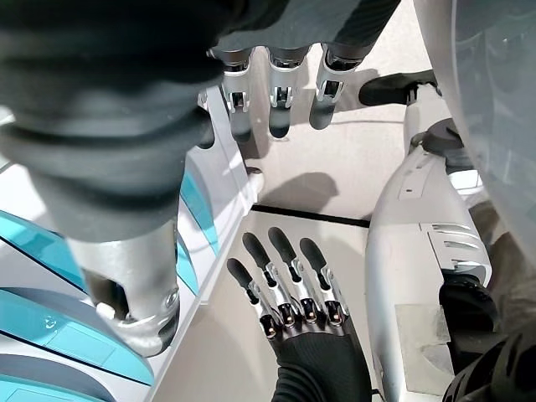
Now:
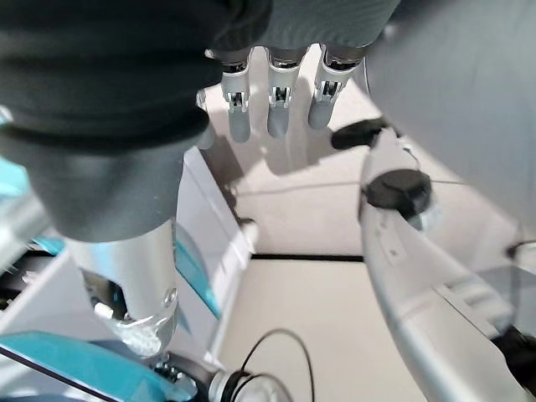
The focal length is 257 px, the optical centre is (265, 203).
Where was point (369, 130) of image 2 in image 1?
[404, 86]
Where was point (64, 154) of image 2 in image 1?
on the gripper
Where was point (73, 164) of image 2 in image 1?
on the gripper
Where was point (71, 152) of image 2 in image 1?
on the gripper
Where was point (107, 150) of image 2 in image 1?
on the gripper
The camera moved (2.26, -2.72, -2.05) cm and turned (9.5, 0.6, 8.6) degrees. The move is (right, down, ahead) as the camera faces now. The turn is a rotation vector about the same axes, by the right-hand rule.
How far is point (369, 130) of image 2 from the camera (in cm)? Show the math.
Match in image 1: (404, 86)
Lens distortion: small
Without the rotation = (404, 86) rotated by (-9.5, -0.6, -8.6) degrees = (377, 117)
Parallax in y = 117 − 130 = -13 px
Pixels from centre = 117 − 203 = -86 px
Depth = (focal length × move down − pixels from centre × move ahead) ÷ parallax = (257 × (-2.72) − (-86) × (-2.05)) ÷ (-13) = (-699.04 − 176.3) ÷ (-13) = -875.34 ÷ (-13) = 67.3 cm
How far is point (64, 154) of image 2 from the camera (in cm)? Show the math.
Match in image 1: it moves with the camera, so can't triangulate
Estimated depth ≈ 4.7 cm
